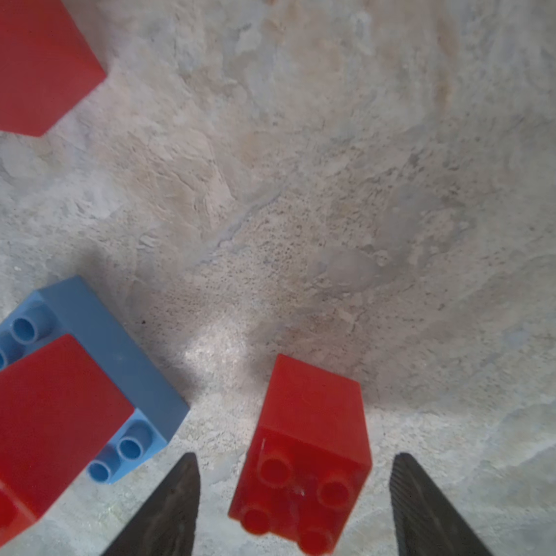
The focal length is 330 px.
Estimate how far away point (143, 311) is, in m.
0.12
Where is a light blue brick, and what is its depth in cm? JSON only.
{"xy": [125, 354], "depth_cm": 11.8}
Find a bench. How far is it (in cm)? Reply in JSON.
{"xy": [502, 221], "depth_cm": 10.3}
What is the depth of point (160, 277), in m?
0.12
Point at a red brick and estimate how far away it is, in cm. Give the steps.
Position in the image: (308, 456)
Endpoints: (251, 440), (367, 477)
Span in the image = √((367 − 251)² + (477 − 440)²) = 122 px
Actual span ≈ 3.1 cm
Distance from the camera = focal length × actual span ÷ span in the image = 330 × 3.1 ÷ 122 = 8.4 cm
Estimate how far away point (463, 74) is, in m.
0.10
